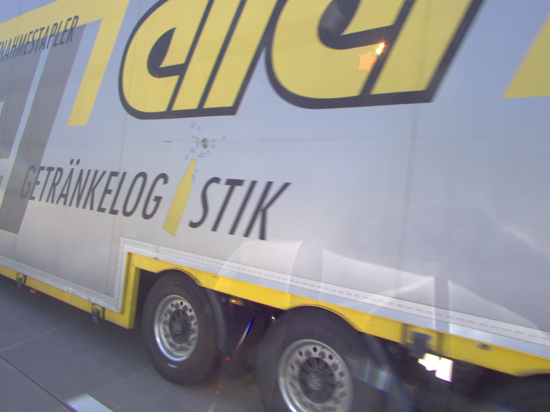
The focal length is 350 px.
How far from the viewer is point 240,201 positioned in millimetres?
2501

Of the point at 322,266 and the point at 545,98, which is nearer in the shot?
the point at 545,98

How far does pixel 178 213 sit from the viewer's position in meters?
2.85

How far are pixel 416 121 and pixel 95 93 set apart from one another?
3221 mm

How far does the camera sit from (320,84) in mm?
2235

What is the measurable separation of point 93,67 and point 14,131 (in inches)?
68.2

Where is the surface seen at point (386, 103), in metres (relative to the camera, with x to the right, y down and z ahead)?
(0.64, -0.56, 1.96)

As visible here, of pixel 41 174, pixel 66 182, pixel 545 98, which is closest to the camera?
pixel 545 98

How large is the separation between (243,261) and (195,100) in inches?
51.1

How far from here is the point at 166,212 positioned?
2.96m

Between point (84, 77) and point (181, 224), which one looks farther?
point (84, 77)

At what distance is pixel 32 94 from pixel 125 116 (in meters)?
1.97

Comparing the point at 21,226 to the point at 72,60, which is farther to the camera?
the point at 21,226

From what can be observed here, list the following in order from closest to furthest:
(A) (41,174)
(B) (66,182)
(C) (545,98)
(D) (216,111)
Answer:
(C) (545,98) < (D) (216,111) < (B) (66,182) < (A) (41,174)

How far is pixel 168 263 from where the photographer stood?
9.34ft

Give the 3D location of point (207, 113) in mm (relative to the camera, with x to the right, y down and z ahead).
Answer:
(-523, -695, 2763)

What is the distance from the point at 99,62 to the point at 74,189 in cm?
128

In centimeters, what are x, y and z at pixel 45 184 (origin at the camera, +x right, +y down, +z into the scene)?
(-260, -23, 408)

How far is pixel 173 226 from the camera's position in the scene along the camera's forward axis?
113 inches

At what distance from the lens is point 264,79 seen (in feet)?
8.19

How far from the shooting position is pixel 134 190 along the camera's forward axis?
3.22 m

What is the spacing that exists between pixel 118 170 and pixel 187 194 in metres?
0.98

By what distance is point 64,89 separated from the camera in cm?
403
